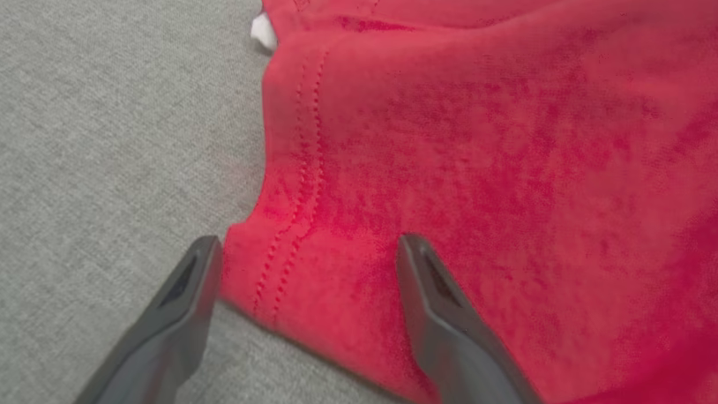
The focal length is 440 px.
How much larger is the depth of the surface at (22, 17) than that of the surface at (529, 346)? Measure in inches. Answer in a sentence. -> I'd say 2.7 inches.
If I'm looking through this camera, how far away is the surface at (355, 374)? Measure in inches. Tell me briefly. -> Estimated at 4.1 inches.
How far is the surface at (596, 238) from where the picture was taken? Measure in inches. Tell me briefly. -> Maybe 3.5 inches.
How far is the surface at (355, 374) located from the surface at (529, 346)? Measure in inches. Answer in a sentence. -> They're about 1.5 inches apart.
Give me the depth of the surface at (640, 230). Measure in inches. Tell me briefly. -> 3.7 inches, roughly.
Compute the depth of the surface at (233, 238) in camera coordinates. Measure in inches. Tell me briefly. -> Depth: 4.4 inches.
